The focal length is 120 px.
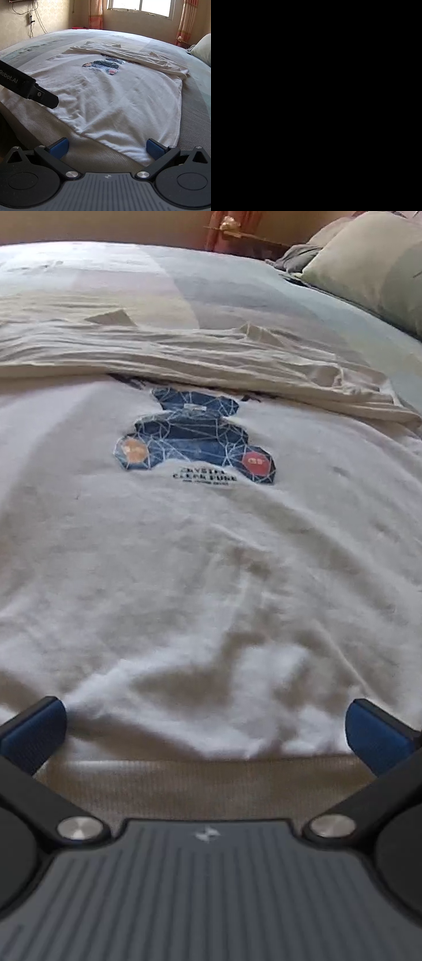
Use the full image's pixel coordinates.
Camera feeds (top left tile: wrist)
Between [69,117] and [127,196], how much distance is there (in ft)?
0.485

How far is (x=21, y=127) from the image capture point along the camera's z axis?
6.46 inches

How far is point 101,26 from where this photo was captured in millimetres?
2265

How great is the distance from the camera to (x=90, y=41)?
0.628m

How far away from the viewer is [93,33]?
94.3 cm

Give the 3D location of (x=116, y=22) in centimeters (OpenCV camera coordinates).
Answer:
(23.6, -181.0, 217.4)

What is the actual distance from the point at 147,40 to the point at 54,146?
3.711 ft

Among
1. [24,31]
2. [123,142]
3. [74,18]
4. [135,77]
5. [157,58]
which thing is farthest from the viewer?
[74,18]

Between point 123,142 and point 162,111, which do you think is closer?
point 123,142

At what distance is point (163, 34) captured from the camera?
6.342ft

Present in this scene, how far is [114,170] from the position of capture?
0.120m

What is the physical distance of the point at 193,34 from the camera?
1.591 m

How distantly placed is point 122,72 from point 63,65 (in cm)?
17.0

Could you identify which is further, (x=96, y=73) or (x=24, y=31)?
(x=24, y=31)

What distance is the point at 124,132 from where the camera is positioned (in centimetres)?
15.7

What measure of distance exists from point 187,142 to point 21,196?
0.646ft

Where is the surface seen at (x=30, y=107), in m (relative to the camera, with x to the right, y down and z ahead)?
(-0.133, 0.002, 0.183)

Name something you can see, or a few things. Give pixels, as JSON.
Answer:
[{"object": "window", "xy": [139, 8]}]
